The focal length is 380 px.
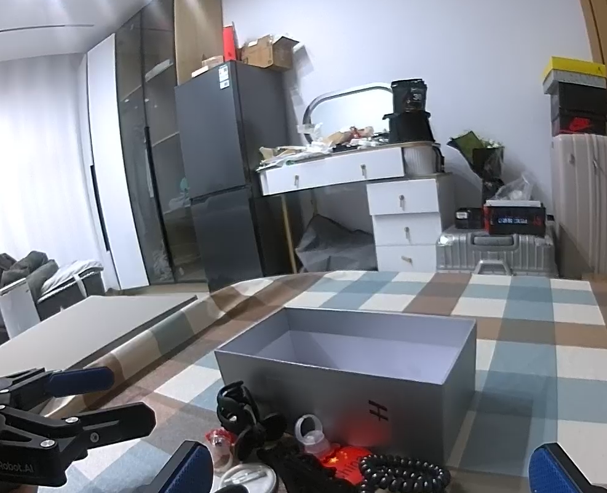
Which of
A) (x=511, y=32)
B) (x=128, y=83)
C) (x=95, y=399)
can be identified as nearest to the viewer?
(x=95, y=399)

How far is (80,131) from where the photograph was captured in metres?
3.075

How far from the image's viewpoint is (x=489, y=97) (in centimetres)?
177.1

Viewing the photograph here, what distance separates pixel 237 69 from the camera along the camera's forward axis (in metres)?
2.072

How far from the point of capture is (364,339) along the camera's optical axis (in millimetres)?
321

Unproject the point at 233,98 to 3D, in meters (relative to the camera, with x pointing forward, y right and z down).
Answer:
(2.055, -0.424, -0.862)

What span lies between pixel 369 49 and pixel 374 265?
133.7cm

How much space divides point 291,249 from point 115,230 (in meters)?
1.845

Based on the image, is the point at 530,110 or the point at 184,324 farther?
the point at 530,110

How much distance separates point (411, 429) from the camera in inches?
7.87

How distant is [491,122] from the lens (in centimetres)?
179.4

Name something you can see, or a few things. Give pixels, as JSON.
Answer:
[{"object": "coiled band", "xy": [405, 488]}]

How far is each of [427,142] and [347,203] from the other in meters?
0.794

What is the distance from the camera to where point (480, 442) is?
0.682ft

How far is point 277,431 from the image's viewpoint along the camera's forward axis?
250mm

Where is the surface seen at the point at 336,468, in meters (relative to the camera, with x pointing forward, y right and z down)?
(0.208, 0.017, 0.138)

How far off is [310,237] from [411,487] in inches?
81.55

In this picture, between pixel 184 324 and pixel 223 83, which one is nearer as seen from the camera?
pixel 184 324
